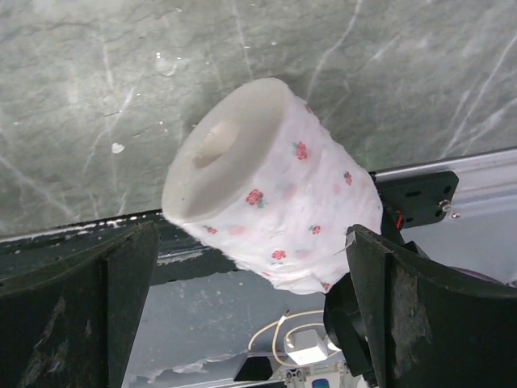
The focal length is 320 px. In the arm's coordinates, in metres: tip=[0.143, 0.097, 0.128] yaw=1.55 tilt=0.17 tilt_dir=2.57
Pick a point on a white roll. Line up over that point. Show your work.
White roll: at (262, 186)
Where the gripper would land: (246, 105)
Error right in the picture: about 0.004 m
Error up in the picture: about 0.009 m (measured in the arm's xy plane; from this camera angle, the point appears below the landing spot)
Picture right, in the arm's axes = (cos(yaw), sin(yaw)) = (cos(1.55), sin(1.55)) = (0.021, 1.000)
Picture up, in the arm's axes = (-sin(yaw), cos(yaw)) = (-1.000, 0.021)
Move = error right * picture right + error up * picture up = 0.004 * (0.021, 1.000) + 0.009 * (-1.000, 0.021) = (-0.009, 0.004) m
Target = tip + move = (0.143, 0.097) + (-0.009, 0.004) = (0.134, 0.101) m
Distance to move = sqrt((-0.009)^2 + 0.004^2) = 0.010 m
Lined up already (within 0.02 m)? 0.010 < 0.02, so yes
